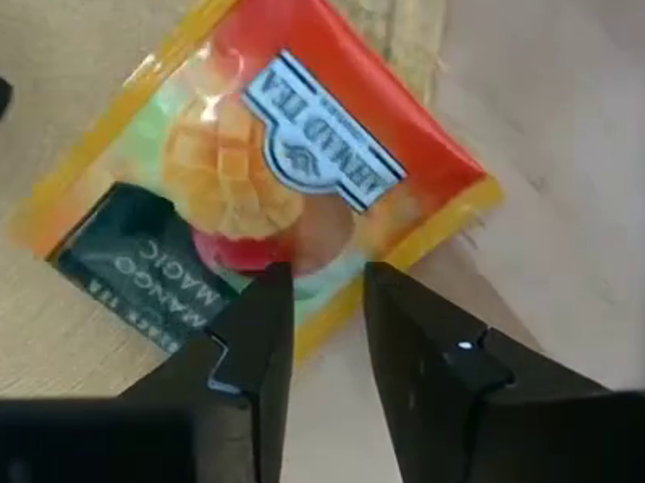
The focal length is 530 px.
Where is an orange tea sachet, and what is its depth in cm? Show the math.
Pixel: (267, 155)
Edge pixels: (111, 309), (382, 64)
Size in the image = sqrt((382 - 111)^2 + (309 - 64)^2) = 365 px
Real size: about 7.4 cm
Depth = focal length * real size / size in the image = 530 * 7.4 / 365 = 10.7 cm
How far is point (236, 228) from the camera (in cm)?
10.4
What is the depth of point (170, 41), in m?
0.09
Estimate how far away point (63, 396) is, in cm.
14.3
